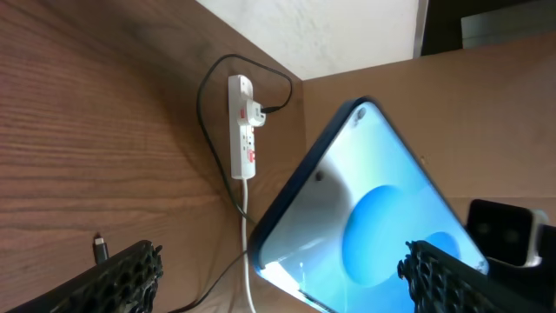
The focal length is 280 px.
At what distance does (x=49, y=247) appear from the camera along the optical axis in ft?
0.86

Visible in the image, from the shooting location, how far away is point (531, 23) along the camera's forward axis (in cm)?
74.7

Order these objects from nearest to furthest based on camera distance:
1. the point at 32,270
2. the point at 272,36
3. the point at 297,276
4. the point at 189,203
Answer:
the point at 297,276, the point at 32,270, the point at 189,203, the point at 272,36

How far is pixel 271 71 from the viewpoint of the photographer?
75.9 centimetres

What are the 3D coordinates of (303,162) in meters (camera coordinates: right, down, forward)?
(0.008, 0.002, 0.099)

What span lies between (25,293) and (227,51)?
47.6 cm

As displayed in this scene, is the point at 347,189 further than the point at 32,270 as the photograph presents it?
No

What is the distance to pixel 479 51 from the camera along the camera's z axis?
0.75 m

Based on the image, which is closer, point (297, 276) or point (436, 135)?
point (297, 276)

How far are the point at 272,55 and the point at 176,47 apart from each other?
1.179ft

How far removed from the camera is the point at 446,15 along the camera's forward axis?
715 millimetres

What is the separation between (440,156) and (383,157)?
79.8 cm

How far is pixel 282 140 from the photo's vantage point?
2.635ft

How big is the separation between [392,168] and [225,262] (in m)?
0.47

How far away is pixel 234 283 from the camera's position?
0.54 m

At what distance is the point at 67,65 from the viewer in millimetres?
286

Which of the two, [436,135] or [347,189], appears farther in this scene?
[436,135]

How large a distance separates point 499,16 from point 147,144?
95.5cm

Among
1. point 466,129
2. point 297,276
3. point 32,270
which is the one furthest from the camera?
point 466,129

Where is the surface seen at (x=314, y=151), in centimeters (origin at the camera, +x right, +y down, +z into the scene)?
(1.2, -0.2, 9.9)

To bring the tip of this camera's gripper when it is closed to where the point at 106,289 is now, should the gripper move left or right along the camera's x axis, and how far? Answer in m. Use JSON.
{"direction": "left", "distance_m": 0.043}

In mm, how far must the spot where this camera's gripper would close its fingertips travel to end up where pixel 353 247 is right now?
32

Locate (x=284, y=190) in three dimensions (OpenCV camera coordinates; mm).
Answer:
(1, 12, 96)

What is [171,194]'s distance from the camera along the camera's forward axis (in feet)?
1.33

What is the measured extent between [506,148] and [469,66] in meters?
0.24

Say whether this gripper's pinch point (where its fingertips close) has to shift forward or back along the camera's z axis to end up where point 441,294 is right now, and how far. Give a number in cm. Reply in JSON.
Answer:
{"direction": "back", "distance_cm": 2.1}

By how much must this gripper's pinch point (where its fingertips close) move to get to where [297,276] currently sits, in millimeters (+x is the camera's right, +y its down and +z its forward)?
(7, 8, 2)
